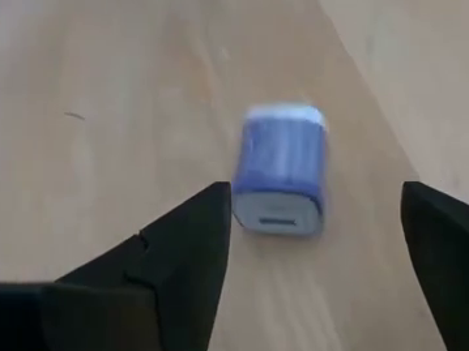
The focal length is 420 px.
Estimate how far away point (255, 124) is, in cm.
14.0
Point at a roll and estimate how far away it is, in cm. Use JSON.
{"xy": [280, 188], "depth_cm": 12.4}
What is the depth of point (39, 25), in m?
0.237
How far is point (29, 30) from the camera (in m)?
0.233
